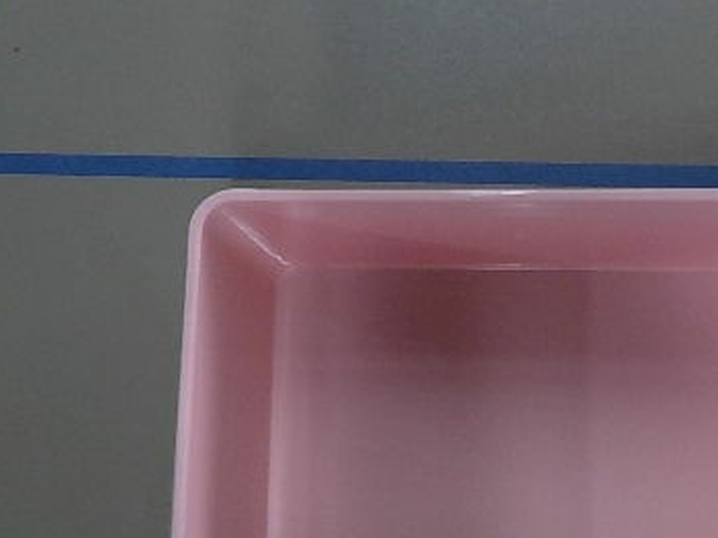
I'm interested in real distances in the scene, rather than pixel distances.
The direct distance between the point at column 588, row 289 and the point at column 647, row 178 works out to 6 centimeters.
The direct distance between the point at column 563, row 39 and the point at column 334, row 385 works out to 19 centimeters.
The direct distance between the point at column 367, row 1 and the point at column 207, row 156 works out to 11 centimeters.
